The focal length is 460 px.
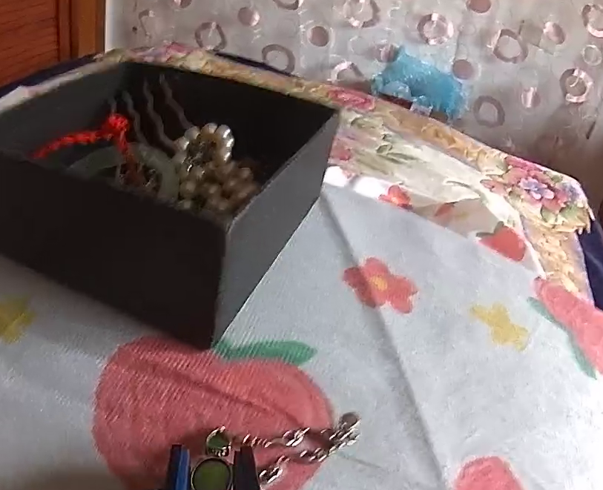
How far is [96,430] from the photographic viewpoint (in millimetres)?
122

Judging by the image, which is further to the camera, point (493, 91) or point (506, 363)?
point (493, 91)

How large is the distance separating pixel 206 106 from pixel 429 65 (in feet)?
6.123

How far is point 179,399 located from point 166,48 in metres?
1.412

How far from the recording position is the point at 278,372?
0.517 ft

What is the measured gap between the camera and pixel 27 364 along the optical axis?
0.134 metres

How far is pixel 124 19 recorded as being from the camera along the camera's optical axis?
2.004 meters

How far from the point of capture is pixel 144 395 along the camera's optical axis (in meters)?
0.137

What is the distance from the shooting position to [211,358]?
155mm

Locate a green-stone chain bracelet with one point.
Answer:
[211, 479]

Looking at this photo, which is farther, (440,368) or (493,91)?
(493,91)

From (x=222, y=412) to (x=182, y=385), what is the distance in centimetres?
1.7

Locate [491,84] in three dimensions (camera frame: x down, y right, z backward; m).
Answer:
(-0.724, 0.838, -1.790)

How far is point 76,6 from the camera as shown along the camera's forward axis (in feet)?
3.646

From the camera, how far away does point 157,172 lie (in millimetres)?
193

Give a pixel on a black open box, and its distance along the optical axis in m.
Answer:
(96, 235), 0.143 m

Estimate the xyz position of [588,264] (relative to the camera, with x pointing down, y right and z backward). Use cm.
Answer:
(0.2, 68.5, -93.2)

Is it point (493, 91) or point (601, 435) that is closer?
point (601, 435)

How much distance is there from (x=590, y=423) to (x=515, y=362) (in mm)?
52
